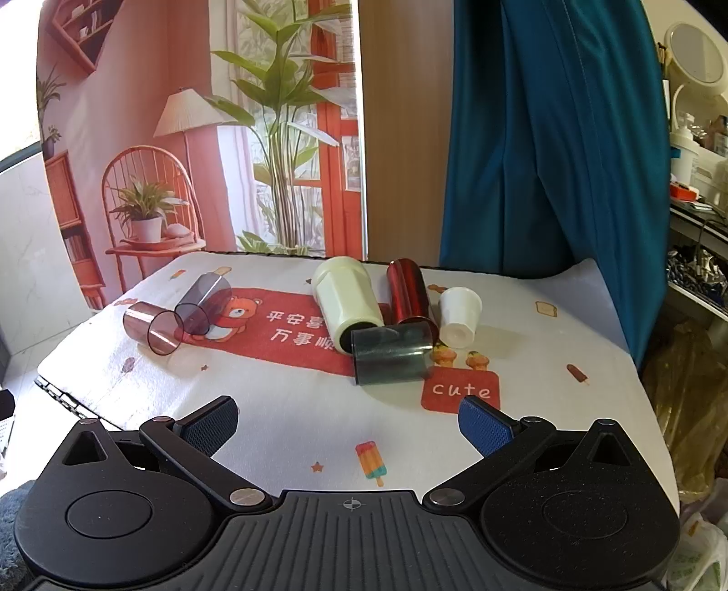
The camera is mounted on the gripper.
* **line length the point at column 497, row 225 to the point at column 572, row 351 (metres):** 0.273
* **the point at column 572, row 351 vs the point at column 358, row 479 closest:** point at column 358, row 479
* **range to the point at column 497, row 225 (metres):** 0.577
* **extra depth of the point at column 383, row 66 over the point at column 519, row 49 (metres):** 0.261
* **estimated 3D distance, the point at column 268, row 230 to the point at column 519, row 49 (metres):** 0.789
